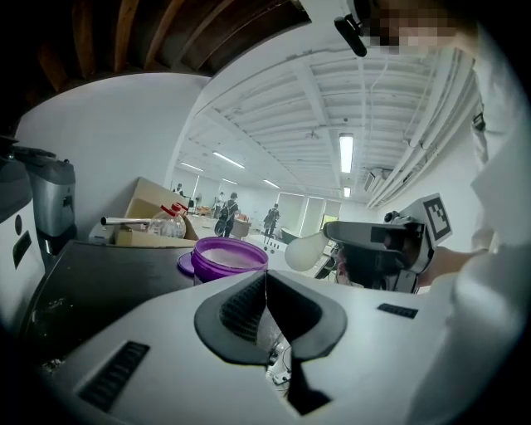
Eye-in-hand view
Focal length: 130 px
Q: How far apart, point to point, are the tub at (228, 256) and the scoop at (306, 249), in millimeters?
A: 228
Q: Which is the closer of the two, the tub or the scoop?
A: scoop
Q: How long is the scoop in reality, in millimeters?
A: 66
